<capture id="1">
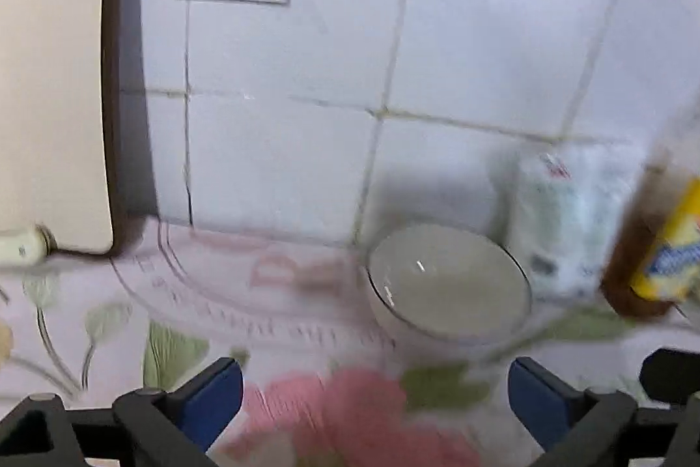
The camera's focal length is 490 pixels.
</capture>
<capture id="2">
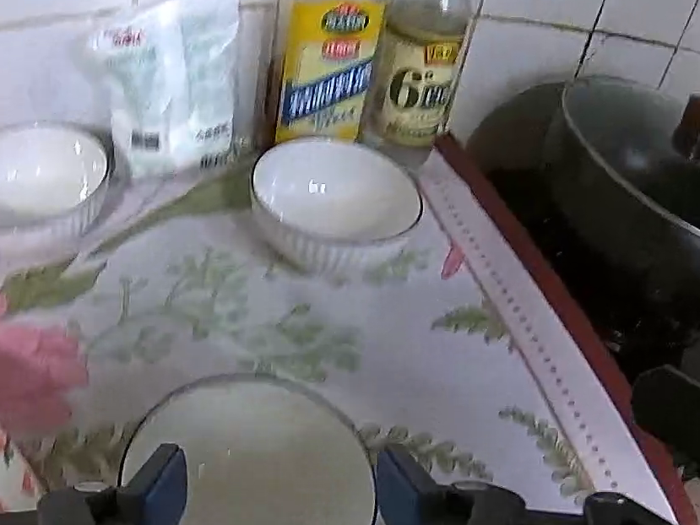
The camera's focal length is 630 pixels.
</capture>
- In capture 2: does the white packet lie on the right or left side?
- left
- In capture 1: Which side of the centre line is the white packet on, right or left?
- right
